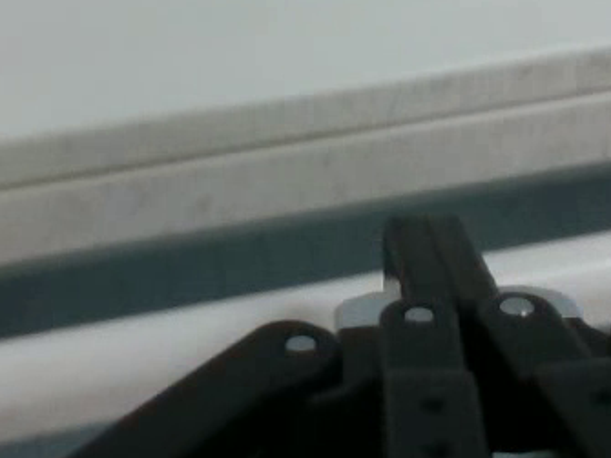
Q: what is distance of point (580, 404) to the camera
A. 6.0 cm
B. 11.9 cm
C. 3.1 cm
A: B
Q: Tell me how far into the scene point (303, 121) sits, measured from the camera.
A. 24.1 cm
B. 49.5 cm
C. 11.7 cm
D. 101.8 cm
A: A
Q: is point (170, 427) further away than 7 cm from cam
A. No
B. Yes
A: B
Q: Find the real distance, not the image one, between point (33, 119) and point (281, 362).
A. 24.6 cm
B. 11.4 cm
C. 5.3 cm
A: B
